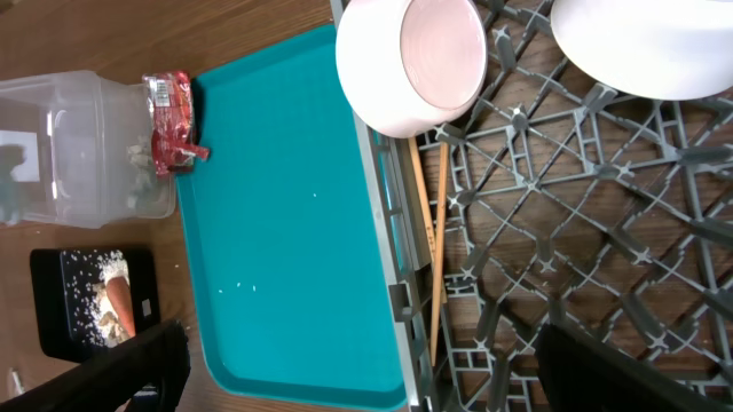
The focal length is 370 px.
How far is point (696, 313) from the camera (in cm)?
27.5
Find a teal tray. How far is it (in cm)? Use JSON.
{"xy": [291, 296], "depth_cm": 44.4}
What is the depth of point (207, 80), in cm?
46.8
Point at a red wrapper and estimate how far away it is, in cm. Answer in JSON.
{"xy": [176, 149], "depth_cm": 46.9}
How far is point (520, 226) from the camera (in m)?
0.33
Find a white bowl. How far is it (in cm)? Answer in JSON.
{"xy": [410, 41], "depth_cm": 23.6}
